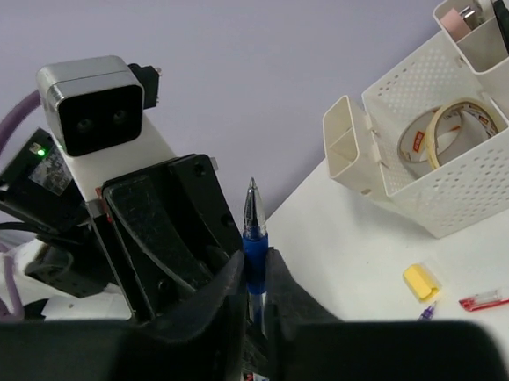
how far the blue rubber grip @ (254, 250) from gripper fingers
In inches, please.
0.5 inches
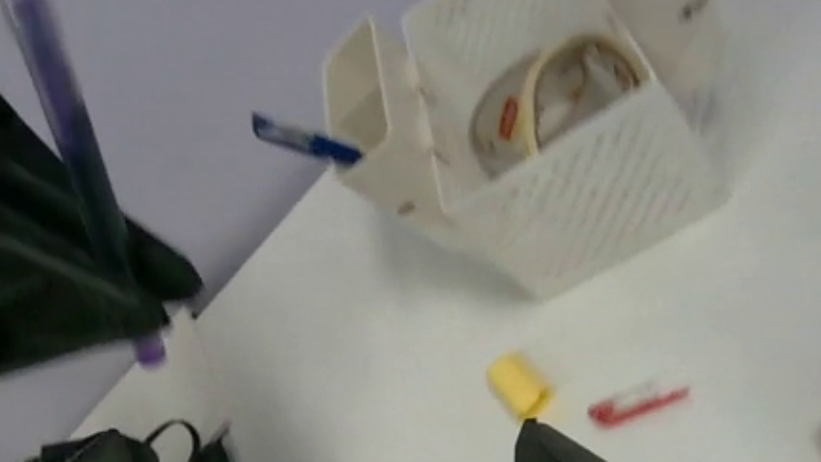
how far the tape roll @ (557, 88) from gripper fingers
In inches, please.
15.2 inches
